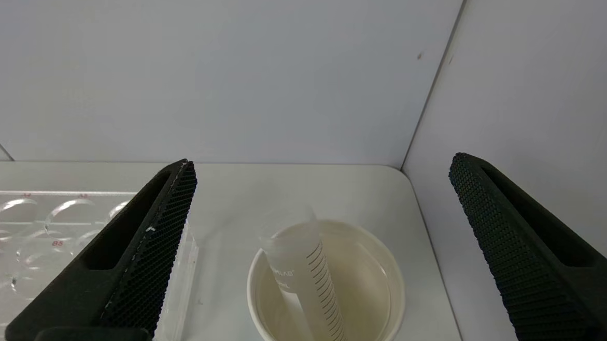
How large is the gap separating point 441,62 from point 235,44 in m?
0.162

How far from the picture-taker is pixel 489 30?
0.682 ft

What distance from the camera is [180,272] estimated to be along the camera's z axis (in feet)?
0.813

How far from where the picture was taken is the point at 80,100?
28.6 centimetres

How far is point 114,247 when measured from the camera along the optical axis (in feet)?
0.282

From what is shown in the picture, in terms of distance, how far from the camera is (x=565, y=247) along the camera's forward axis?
0.275 ft

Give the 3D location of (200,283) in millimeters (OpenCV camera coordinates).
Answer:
(-79, 87, 255)

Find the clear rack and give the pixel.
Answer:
(25,233)

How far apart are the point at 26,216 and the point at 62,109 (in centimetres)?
11.8

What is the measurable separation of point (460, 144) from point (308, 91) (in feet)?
0.416

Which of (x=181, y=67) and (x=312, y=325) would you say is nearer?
(x=312, y=325)

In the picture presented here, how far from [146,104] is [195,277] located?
153 mm

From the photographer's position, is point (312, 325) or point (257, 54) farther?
point (257, 54)

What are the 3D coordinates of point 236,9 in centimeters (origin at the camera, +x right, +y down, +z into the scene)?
(-4.7, -11.3, 23.7)

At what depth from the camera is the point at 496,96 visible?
20.0cm

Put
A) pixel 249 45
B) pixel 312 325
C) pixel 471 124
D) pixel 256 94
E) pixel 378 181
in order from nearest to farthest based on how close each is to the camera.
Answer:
pixel 312 325, pixel 471 124, pixel 249 45, pixel 256 94, pixel 378 181

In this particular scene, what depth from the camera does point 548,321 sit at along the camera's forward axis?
7.5cm

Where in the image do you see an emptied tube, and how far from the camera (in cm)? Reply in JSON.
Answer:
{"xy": [309, 285], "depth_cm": 17.5}

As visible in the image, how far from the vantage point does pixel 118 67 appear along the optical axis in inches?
10.45
